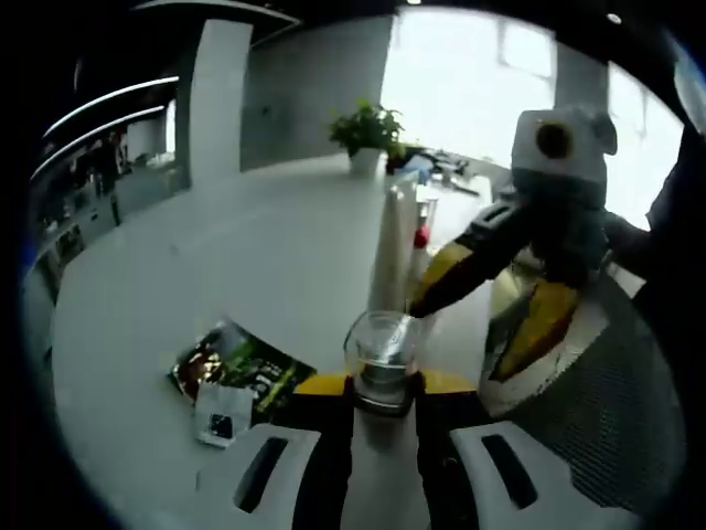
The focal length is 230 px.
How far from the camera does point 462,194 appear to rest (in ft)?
2.931

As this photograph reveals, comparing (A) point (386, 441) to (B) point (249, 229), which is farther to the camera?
(B) point (249, 229)

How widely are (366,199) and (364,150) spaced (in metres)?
0.373

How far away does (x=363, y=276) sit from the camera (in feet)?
1.183

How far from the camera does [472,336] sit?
0.278 metres

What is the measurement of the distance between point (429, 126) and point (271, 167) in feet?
5.237

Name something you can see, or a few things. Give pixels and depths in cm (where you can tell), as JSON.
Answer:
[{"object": "white table", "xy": [254, 254], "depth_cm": 38.0}, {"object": "clear cap", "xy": [383, 351]}, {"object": "potted plant", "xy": [371, 126], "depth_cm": 87.3}]

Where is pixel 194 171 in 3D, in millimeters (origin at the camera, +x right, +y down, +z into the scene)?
(-1932, -1064, 1756)

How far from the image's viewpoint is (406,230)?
16.0cm

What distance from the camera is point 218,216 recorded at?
508mm

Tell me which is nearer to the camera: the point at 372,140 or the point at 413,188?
the point at 413,188

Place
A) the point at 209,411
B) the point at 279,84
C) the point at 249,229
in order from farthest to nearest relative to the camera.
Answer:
the point at 279,84, the point at 249,229, the point at 209,411

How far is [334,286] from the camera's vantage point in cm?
33.4

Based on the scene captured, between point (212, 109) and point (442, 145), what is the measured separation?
2.451 meters

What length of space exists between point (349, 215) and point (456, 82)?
209.7 cm

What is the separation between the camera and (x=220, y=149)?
6.331 feet

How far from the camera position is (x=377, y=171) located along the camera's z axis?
1.077 meters

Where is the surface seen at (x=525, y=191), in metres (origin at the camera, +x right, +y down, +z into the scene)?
(0.108, -0.058, 0.138)
